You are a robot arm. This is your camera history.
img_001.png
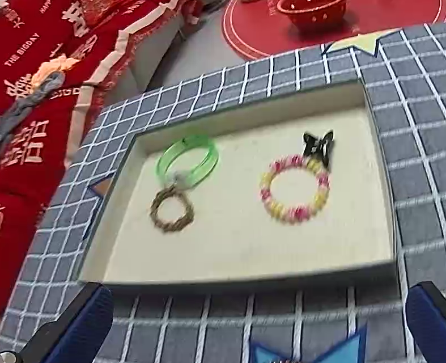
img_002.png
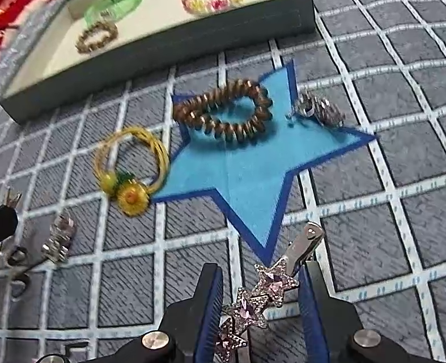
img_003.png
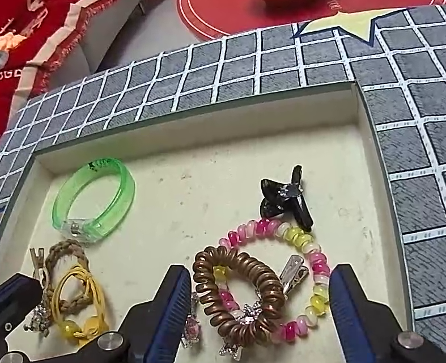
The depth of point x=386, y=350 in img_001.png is 7.6 inches.
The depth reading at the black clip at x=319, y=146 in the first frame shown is 12.4 inches.
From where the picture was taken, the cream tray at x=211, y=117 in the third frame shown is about 9.6 inches away.
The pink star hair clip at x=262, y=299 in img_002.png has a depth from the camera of 4.9 inches.
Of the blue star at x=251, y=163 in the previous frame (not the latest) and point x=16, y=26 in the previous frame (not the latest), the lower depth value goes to the blue star at x=251, y=163 in the previous frame (not the latest).
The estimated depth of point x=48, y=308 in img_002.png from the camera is 6.9 inches.
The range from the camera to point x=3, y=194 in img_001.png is 36.6 inches.
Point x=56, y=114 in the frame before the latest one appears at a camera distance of 11.2 inches.
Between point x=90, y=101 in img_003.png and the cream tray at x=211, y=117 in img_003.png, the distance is 8.8 inches.
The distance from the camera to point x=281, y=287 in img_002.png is 5.0 inches.
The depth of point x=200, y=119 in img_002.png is 7.7 inches.
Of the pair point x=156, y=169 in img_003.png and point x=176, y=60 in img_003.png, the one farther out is point x=176, y=60 in img_003.png.
